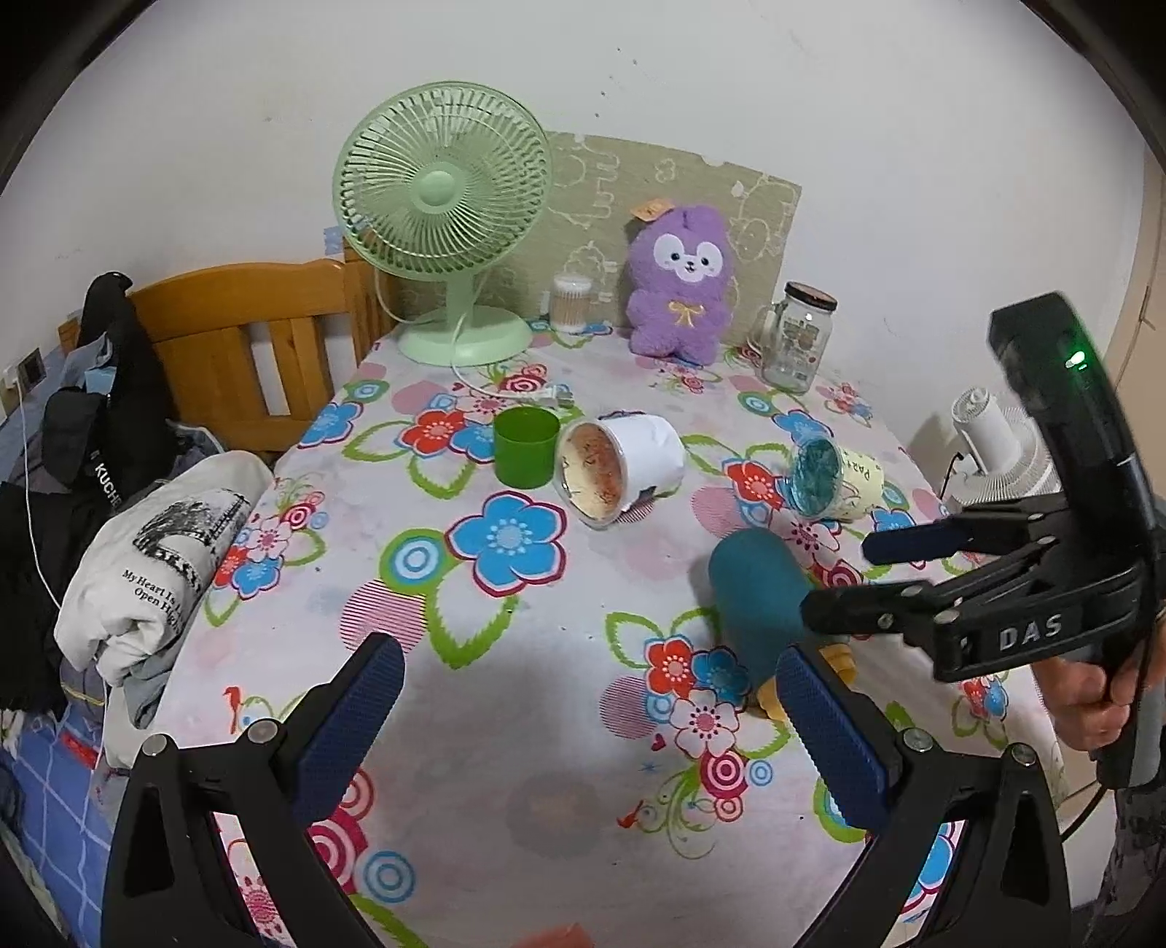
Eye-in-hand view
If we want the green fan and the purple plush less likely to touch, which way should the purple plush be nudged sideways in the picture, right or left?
right

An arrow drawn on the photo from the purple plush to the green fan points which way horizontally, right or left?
left

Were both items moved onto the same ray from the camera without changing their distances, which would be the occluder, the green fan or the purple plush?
the green fan

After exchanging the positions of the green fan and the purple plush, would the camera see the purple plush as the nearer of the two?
yes

